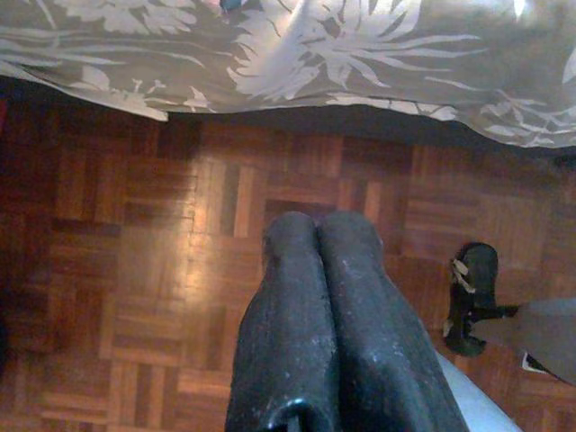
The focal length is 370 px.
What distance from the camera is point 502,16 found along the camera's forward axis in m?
0.19

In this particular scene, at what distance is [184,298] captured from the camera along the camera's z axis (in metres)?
0.67

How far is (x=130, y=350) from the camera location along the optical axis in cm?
67.6

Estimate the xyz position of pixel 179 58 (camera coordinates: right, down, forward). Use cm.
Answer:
(-7.7, -11.5, 26.0)

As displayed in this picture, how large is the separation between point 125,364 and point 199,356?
0.460ft

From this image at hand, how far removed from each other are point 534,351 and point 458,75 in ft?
1.18

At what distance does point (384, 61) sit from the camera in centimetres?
24.5

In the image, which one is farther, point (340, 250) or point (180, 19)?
point (180, 19)

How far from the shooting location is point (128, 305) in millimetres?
666

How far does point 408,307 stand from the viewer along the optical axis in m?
0.06

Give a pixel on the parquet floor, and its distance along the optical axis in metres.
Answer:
(136, 269), 0.659 metres

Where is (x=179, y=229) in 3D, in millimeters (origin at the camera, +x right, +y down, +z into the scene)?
(-193, 21, 652)

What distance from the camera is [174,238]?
2.145 ft

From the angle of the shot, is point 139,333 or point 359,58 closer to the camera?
point 359,58

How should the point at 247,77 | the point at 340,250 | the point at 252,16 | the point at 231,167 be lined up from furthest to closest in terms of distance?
the point at 231,167 > the point at 247,77 > the point at 252,16 > the point at 340,250

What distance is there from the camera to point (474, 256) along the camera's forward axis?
24.52 inches

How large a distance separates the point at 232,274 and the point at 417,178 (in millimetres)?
370

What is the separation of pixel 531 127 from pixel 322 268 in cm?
32.4
